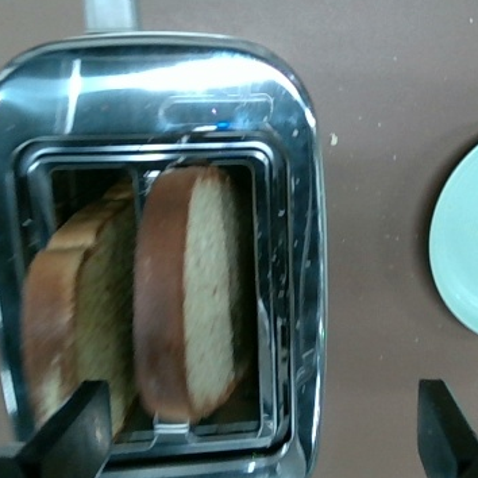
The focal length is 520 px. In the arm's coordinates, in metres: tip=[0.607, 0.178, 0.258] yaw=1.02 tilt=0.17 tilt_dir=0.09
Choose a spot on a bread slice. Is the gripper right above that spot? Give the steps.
Bread slice: pixel (193, 336)
Going straight down, the gripper lands at: (258, 287)
Gap right in the image: about -0.025 m
Gap up in the image: about 0.002 m
Image right, in the arm's axes = (cos(yaw), sin(yaw)) = (cos(1.02), sin(1.02)) = (0.523, 0.852)
Image up, in the arm's axes = (-sin(yaw), cos(yaw)) = (-0.852, 0.523)
Move = gap right * image right + gap up * image up = -0.025 * (0.523, 0.852) + 0.002 * (-0.852, 0.523) = (-0.015, -0.020) m
Target = tip + move = (0.607, 0.178) + (-0.015, -0.020) = (0.592, 0.158) m
Distance to move = sqrt((-0.015)^2 + (-0.020)^2) = 0.025 m
Lined up (within 0.02 m)? 0.025 >= 0.02, so no
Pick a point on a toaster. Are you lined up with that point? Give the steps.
Toaster: pixel (103, 107)
Going straight down, the gripper lands at: (258, 287)
Gap right in the image: about -0.060 m
Gap up in the image: about 0.085 m
Image right, in the arm's axes = (cos(yaw), sin(yaw)) = (cos(1.02), sin(1.02)) = (0.523, 0.852)
Image up, in the arm's axes = (-sin(yaw), cos(yaw)) = (-0.852, 0.523)
Move = gap right * image right + gap up * image up = -0.060 * (0.523, 0.852) + 0.085 * (-0.852, 0.523) = (-0.104, -0.007) m
Target = tip + move = (0.607, 0.178) + (-0.104, -0.007) = (0.503, 0.171) m
Distance to move = sqrt((-0.104)^2 + (-0.007)^2) = 0.104 m
Lined up (within 0.02 m)? 0.104 >= 0.02, so no
